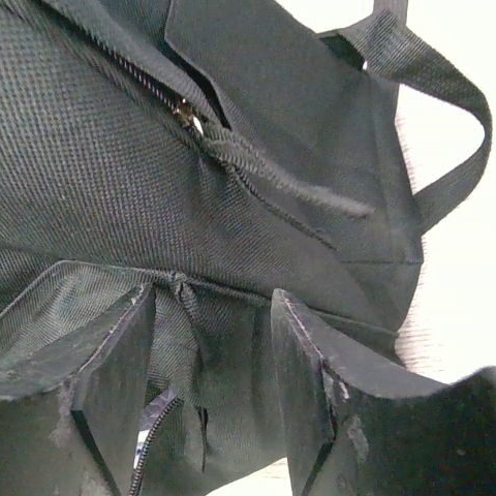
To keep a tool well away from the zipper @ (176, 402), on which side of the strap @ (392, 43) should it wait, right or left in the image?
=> Right.
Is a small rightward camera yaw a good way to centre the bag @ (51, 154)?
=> No.
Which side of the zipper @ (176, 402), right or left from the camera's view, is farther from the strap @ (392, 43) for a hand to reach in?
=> Left.
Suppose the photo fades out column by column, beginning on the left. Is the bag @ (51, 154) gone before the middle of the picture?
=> Yes.
